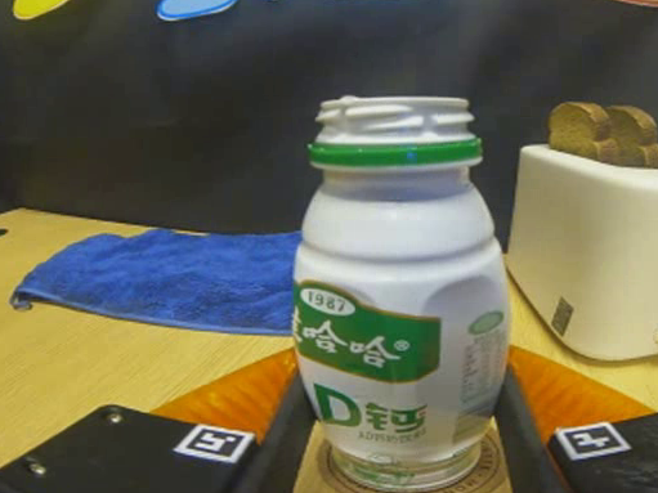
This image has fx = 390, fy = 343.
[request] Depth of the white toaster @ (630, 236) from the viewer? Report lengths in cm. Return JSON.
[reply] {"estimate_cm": 18.2}
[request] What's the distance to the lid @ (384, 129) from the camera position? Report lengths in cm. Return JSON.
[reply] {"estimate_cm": 8.3}
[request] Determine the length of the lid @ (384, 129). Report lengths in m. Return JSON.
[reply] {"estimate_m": 0.034}
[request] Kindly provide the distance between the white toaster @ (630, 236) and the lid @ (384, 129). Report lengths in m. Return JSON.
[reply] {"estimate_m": 0.174}
